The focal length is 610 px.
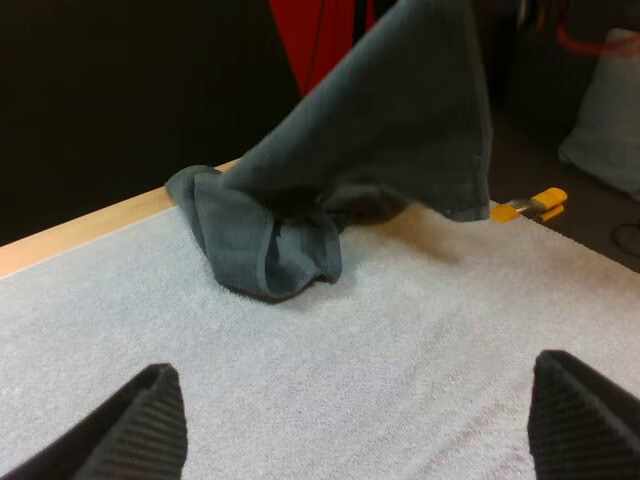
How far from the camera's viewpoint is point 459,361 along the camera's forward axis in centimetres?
56.3

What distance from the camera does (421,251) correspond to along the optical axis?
692 mm

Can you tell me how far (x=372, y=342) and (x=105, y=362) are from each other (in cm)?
24.1

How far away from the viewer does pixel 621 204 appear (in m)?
1.24

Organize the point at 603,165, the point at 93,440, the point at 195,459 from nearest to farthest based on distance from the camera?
the point at 93,440 < the point at 195,459 < the point at 603,165

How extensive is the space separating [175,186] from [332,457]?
40.1 centimetres

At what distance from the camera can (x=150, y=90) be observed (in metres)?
1.19

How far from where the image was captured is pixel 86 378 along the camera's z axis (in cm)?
52.7

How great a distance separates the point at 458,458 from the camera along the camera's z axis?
0.48 meters

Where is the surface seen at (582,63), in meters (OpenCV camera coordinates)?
(0.549, -0.413, 1.353)

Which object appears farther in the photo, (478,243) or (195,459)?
(478,243)

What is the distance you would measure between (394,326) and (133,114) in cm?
81.1

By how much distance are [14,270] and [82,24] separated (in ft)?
1.88

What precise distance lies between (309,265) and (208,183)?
0.592ft

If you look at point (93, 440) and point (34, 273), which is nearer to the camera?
point (93, 440)

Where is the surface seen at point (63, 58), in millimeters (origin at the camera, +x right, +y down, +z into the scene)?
(-453, -324, 1032)

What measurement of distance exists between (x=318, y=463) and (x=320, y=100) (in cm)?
29.9

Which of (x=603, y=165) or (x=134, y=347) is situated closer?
(x=134, y=347)

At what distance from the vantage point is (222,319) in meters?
0.59

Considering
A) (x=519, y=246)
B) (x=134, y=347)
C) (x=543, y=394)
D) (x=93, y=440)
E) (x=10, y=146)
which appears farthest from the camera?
(x=10, y=146)

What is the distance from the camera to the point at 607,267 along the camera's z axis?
0.69 metres

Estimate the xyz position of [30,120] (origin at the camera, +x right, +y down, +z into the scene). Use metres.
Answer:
(-0.511, -0.221, 1.037)

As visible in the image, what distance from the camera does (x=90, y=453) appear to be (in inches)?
2.87
